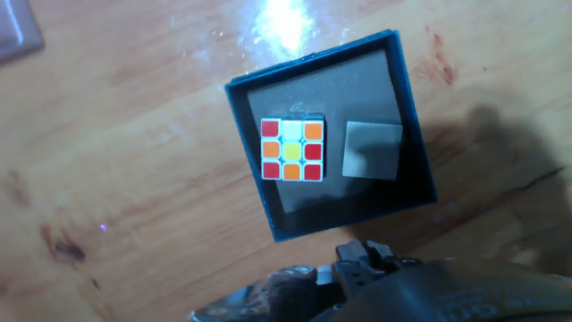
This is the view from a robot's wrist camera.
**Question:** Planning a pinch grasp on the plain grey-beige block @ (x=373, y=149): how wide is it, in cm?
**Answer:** Roughly 4.9cm.

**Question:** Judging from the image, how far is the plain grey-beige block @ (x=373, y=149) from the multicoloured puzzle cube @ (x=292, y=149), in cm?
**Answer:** Roughly 7.1cm.

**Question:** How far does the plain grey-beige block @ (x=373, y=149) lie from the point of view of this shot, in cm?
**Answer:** Roughly 35.8cm.

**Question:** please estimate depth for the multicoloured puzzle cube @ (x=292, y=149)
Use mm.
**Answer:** Roughly 356mm.

